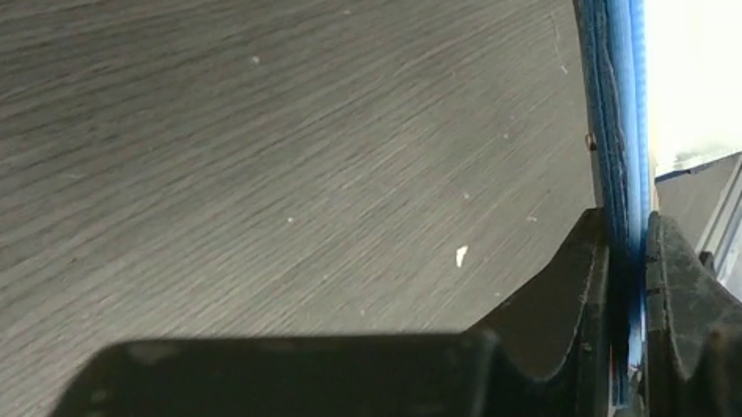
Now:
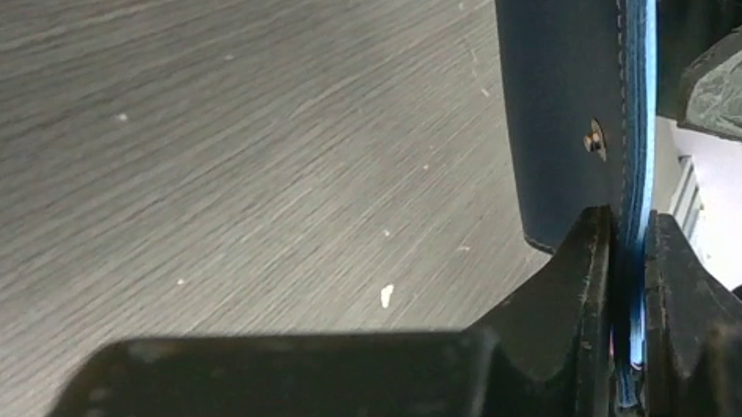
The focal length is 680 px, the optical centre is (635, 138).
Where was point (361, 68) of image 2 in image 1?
[458, 34]
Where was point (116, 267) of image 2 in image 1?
[239, 199]
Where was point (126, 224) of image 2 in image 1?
[250, 160]
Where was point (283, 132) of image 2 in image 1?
[387, 88]
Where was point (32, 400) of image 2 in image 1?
[165, 311]
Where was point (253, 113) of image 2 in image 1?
[363, 68]
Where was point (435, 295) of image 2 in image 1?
[502, 260]
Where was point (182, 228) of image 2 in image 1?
[296, 169]
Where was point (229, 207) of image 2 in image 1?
[336, 154]
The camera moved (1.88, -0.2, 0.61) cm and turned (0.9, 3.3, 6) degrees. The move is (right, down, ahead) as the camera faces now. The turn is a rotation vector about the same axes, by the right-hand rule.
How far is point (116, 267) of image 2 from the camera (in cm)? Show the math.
Same point in image 1: (239, 199)
Lens distortion: small
With the camera's turn undone = (239, 199) rotated by (-0.9, -3.3, -6) degrees = (193, 257)
Parallax in x = 193 - 116 = 77 px
Pixels from centre = 193 - 635 = -442 px
Depth = (focal length × move right - pixels from centre × move ahead) / parallax = (680 × 1.88 - (-442) × 0.61) / 77 = (1278.4 - (-269.62)) / 77 = 1548.02 / 77 = 20.1 cm
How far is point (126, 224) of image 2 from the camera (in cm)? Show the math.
Same point in image 1: (250, 160)
Lens distortion: small
With the camera's turn undone = (250, 160) rotated by (-0.9, -3.3, -6) degrees = (201, 215)
Parallax in x = 201 - 126 = 75 px
Pixels from centre = 201 - 635 = -434 px
Depth = (focal length × move right - pixels from centre × move ahead) / parallax = (680 × 1.88 - (-434) × 0.61) / 75 = (1278.4 - (-264.74)) / 75 = 1543.14 / 75 = 20.6 cm
